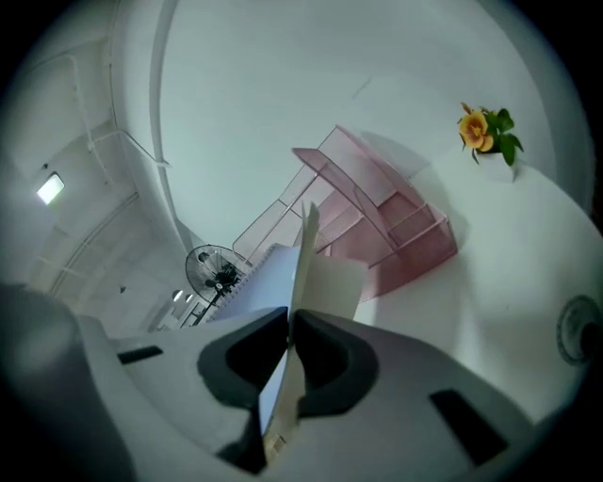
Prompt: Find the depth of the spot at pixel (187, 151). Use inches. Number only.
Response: 26.9

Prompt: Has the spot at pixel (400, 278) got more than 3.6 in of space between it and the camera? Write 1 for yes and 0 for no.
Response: 1

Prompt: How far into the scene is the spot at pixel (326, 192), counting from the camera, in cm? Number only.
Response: 46.0

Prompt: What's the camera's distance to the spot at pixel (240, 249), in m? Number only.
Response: 0.300

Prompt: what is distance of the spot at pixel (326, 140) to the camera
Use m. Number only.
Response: 0.366

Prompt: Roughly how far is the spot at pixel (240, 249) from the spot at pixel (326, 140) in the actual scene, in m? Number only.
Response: 0.384

